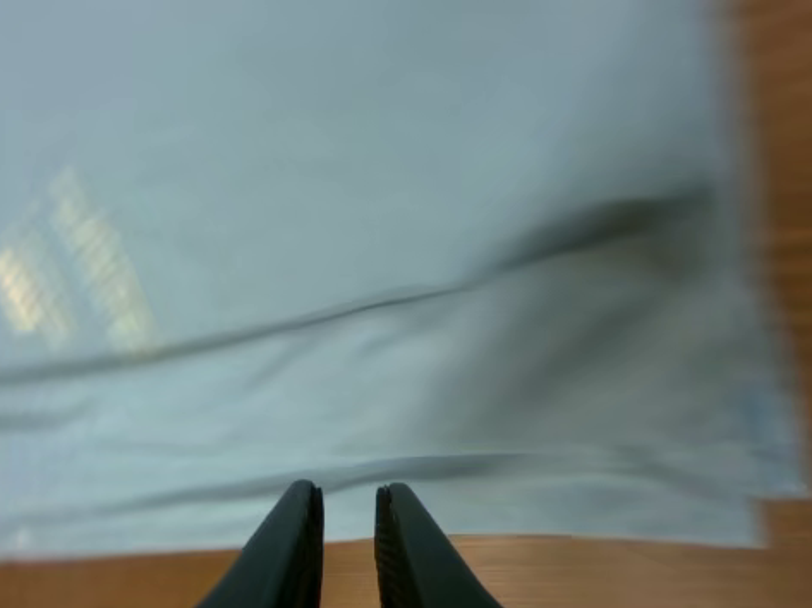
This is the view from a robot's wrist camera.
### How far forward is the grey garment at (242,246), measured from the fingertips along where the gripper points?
15.8 centimetres

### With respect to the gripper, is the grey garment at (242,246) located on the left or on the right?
left

